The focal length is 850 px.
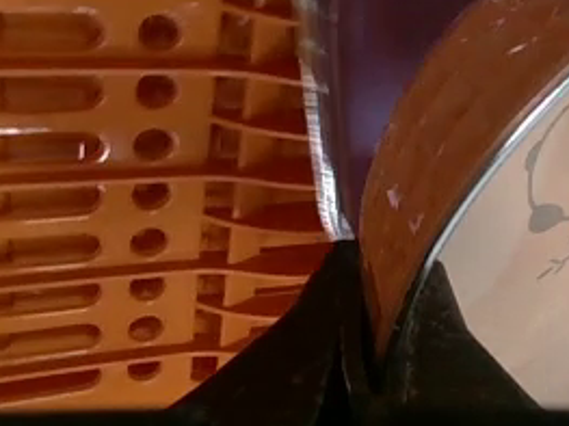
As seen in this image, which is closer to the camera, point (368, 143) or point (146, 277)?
point (368, 143)

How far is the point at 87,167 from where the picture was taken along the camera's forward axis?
0.740 feet

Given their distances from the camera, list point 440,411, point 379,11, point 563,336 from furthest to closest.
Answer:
point 563,336 > point 379,11 > point 440,411

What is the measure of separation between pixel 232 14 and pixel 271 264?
81 millimetres

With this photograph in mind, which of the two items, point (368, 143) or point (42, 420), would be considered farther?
point (368, 143)

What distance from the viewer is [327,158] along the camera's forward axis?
17.5cm

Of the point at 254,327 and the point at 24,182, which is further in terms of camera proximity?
the point at 254,327

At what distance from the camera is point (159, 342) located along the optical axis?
0.876 feet

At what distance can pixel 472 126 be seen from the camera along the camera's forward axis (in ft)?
0.358

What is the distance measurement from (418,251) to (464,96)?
2.4cm

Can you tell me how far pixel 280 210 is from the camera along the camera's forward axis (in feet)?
0.812

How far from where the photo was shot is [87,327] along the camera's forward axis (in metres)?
0.257

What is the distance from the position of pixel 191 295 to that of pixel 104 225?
3.6cm

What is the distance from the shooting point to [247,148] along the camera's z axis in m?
0.232

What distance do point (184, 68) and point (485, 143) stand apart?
0.124m

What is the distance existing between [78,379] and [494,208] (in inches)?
6.14

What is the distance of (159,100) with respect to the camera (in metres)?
0.219

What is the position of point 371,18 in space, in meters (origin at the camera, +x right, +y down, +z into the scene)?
(0.016, -0.036, 0.154)

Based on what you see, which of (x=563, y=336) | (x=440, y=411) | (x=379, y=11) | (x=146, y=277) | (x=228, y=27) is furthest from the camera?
(x=146, y=277)

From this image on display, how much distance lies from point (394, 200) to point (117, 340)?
156mm

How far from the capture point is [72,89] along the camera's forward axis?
0.211 m

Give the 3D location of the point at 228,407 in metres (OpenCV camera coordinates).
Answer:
(-0.005, 0.018, 0.081)

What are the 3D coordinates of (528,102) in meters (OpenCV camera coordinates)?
(0.030, -0.014, 0.101)
